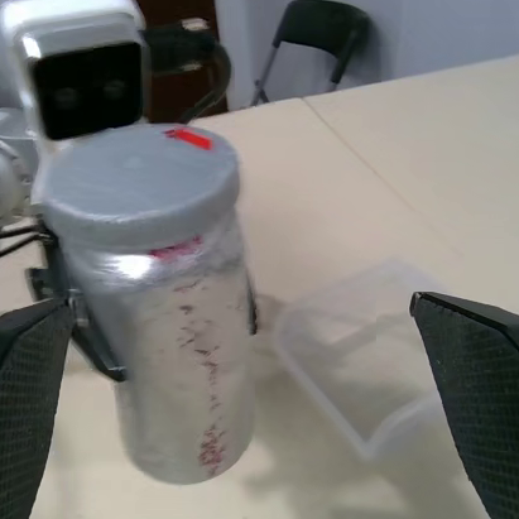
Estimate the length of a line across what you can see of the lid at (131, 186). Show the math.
Actual size ~ 4.7 cm
Edge pixels: (43, 186), (238, 186)
Apparent size = 238 - 43 = 195 px
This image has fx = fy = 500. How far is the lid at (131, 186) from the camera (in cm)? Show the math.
Depth = focal length * actual size / apparent size = 500 * 4.7 / 195 = 12.1 cm
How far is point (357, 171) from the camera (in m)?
0.542
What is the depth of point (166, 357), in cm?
13.1
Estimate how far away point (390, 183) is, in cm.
51.1
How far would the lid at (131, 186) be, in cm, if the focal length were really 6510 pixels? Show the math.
Depth = focal length * actual size / apparent size = 6510 * 4.7 / 195 = 156.9 cm
